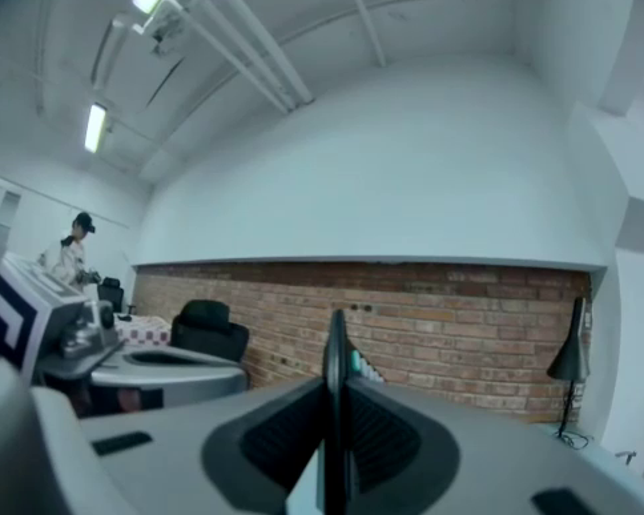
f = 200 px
I need to know: is the point at (347, 164) nearer the camera than the point at (157, 328) is? Answer in JSON.

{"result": true}

Estimate the distance from the camera to the point at (273, 176). I need it in m. Answer in JSON.

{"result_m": 1.311}

How far does the camera sit from the point at (378, 341) (m)? Answer in JSON.

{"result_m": 0.803}

depth from camera for the point at (249, 212)
I need it in m. Answer in JSON.

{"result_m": 1.319}

how far away is the point at (304, 345) from the camera in this shot
I need it in m. Answer in JSON.

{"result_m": 0.974}

